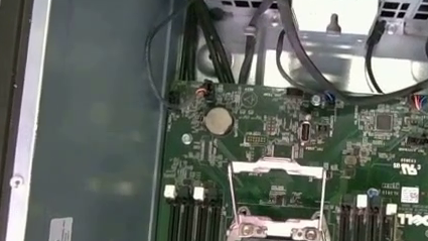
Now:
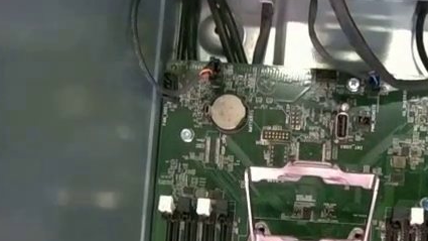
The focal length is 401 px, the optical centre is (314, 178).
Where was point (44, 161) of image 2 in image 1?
[89, 155]
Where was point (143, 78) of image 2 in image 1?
[153, 95]
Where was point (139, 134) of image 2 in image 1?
[150, 138]
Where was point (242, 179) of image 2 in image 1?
[227, 172]
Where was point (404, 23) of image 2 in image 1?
[359, 51]
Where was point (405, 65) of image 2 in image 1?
[361, 84]
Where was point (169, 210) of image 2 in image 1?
[172, 196]
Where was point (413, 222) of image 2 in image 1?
[359, 206]
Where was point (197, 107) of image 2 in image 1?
[195, 117]
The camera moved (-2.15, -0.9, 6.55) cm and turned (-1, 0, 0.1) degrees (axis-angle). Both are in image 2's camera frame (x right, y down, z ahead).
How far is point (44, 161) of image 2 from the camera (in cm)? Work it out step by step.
Same point in image 1: (89, 155)
Lens distortion: small
Without the rotation = (89, 155) rotated by (1, 0, -0.1) degrees = (89, 148)
Shift in x = 89 - 44 = 45 px
Pixels from centre = 89 - 314 = -225 px
Depth = (focal length * move right - pixels from centre * move ahead) / shift = (401 * (-2.15) - (-225) * 6.55) / 45 = (-862.15 - (-1473.75)) / 45 = 611.6 / 45 = 13.6 cm
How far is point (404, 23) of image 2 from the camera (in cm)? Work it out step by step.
Same point in image 1: (359, 51)
Lens distortion: small
Without the rotation = (359, 51) rotated by (1, 0, -0.1) degrees = (359, 43)
Shift in x = 359 - 404 = -45 px
Pixels from centre = 359 - 314 = 45 px
Depth = (focal length * move right - pixels from centre * move ahead) / shift = (401 * (-2.15) - 45 * 6.55) / (-45) = (-862.15 - 294.75) / (-45) = -1156.9 / (-45) = 25.7 cm
